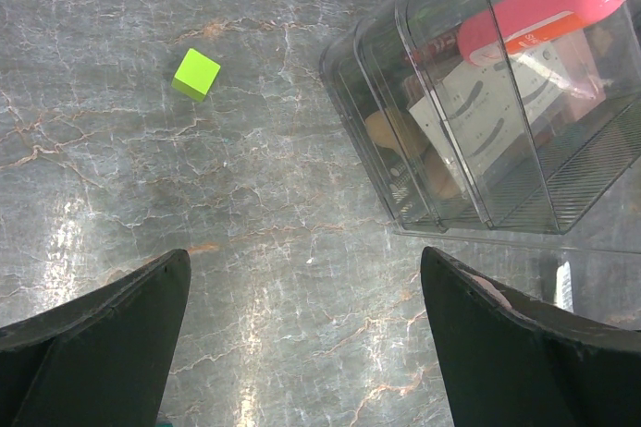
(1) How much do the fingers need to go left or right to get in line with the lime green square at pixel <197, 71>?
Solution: Looks like 7.5 centimetres left.
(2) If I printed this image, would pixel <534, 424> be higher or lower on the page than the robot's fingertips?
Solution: In the image, pixel <534, 424> appears lower than the robot's fingertips.
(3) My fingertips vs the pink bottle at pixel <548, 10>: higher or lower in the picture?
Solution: The fingertips are lower in the picture.
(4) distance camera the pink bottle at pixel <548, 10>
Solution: Roughly 20.9 centimetres.
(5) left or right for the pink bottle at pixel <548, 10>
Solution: My answer: right.
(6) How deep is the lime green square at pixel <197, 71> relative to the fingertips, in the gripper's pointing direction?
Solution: That'd be 17.0 centimetres.
